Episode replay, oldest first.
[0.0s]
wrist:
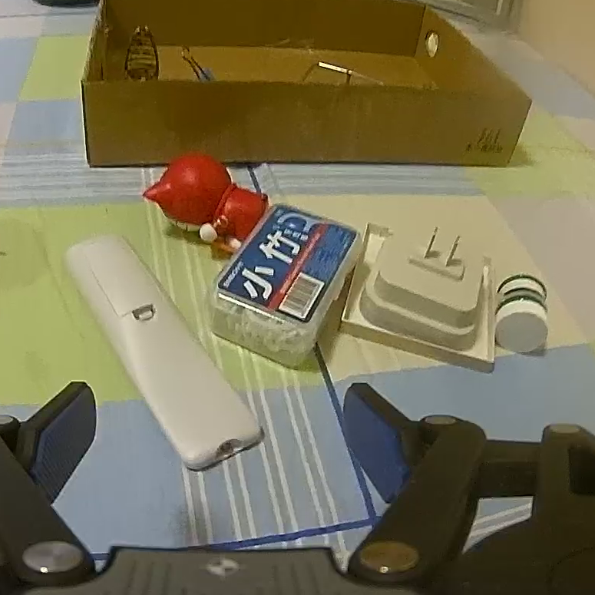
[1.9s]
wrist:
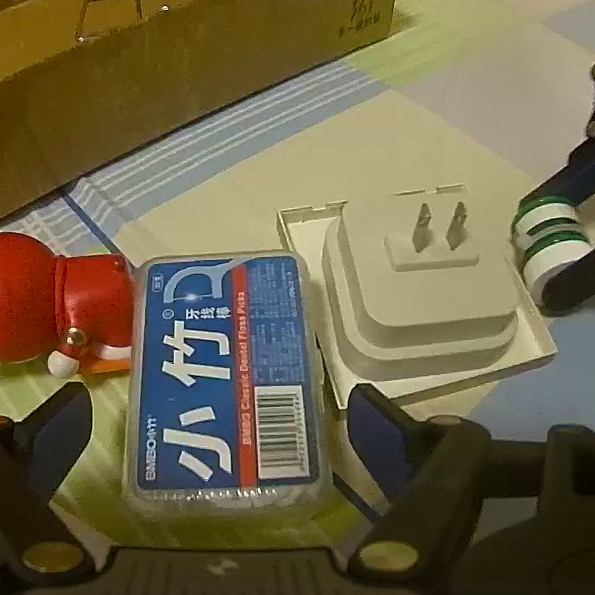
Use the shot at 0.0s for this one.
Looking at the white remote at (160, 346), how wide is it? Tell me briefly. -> It measures about 3.8cm.
